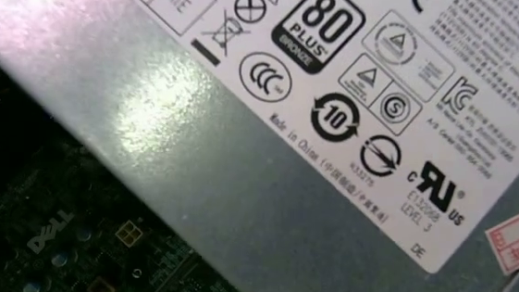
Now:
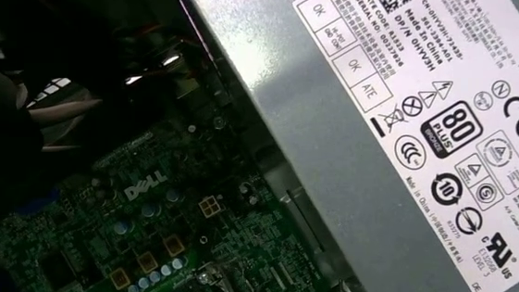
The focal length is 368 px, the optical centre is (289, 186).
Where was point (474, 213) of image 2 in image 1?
[385, 143]
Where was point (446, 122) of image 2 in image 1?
[308, 19]
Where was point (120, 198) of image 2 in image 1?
[24, 255]
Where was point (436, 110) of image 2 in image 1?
[288, 5]
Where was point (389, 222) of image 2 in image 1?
[261, 192]
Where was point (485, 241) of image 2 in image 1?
[412, 179]
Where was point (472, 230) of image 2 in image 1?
[389, 168]
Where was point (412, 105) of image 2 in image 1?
[249, 6]
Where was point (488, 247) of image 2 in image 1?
[419, 188]
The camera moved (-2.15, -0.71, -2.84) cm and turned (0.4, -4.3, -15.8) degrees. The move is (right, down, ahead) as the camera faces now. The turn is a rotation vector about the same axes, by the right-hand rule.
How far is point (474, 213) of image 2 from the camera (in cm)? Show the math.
Same point in image 1: (385, 143)
Lens distortion: small
Corrected for the turn = (385, 143) rotated by (-0.4, 4.3, 15.8) degrees = (423, 177)
Parallax in x = 423 - 474 = -51 px
Pixels from centre = 423 - 289 = 134 px
Depth = (focal length * move right - pixels from centre * move ahead) / parallax = (368 * (-2.15) - 134 * (-2.84)) / (-51) = (-791.2 - (-380.56)) / (-51) = -410.64 / (-51) = 8.1 cm
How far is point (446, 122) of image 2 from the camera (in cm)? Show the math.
Same point in image 1: (308, 19)
Lens distortion: small
Corrected for the turn = (308, 19) rotated by (-0.4, 4.3, 15.8) degrees = (380, 36)
Parallax in y = 36 - 122 = -86 px
Pixels from centre = 36 - 186 = -150 px
Depth = (focal length * move down - pixels from centre * move ahead) / parallax = (368 * (-0.71) - (-150) * (-2.84)) / (-86) = (-261.28 - 426) / (-86) = -687.28 / (-86) = 8.0 cm
